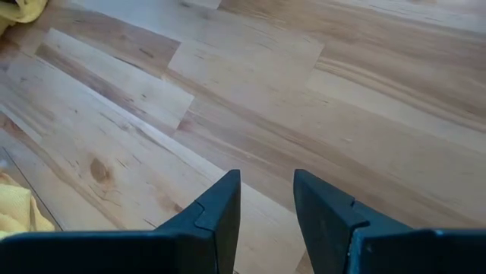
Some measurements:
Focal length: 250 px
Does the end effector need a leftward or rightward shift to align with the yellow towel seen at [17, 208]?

Left

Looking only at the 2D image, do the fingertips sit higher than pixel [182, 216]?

Yes

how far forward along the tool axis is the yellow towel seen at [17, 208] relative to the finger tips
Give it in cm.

8.8 centimetres

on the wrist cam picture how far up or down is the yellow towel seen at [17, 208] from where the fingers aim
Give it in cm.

Down 8.2 centimetres

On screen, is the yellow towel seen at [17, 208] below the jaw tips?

Yes

